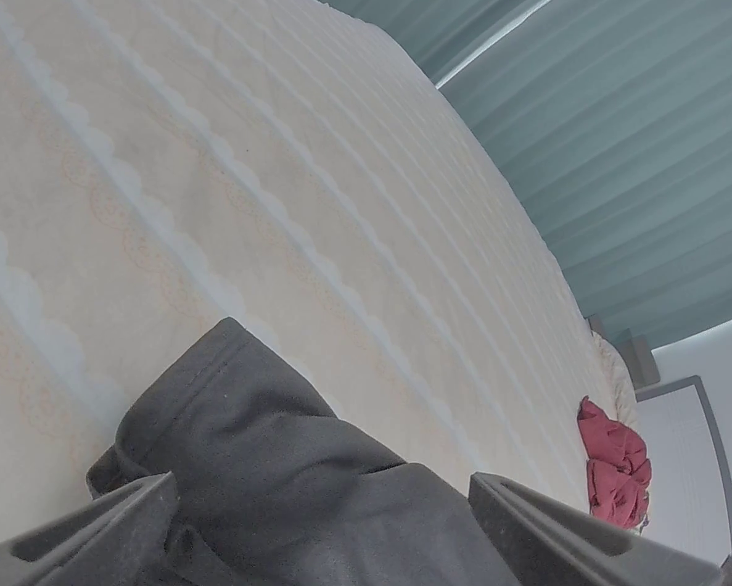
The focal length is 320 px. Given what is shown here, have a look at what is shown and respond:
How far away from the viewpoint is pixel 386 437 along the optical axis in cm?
19.6

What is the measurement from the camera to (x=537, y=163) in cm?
133.7

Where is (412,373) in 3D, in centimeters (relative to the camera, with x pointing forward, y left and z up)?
(24.3, -3.7, -6.1)

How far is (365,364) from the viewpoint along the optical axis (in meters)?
0.210

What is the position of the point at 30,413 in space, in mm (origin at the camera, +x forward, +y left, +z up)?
(72, 120, -41)

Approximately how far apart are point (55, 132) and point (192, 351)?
0.148 meters

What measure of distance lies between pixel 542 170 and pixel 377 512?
1.586 m

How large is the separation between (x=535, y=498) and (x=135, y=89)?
299mm

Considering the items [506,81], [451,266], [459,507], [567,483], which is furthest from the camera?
[506,81]

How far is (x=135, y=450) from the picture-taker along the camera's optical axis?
3.65 inches

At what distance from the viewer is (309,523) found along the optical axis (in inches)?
5.06

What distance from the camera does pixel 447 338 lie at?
0.304m

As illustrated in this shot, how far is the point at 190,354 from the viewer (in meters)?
0.129

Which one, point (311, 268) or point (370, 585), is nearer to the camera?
point (370, 585)

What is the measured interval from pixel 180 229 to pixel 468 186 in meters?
0.609

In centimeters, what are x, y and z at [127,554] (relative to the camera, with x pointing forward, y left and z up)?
(4.8, 5.5, -6.1)

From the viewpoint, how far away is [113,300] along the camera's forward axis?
0.374 ft

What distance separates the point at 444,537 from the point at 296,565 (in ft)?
0.384

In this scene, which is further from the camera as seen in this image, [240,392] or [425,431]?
[425,431]

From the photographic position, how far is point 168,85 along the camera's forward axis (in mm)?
191

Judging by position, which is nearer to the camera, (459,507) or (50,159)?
(50,159)

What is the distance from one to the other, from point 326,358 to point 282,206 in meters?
0.111

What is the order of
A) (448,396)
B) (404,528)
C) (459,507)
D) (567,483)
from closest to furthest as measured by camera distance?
(404,528)
(459,507)
(448,396)
(567,483)
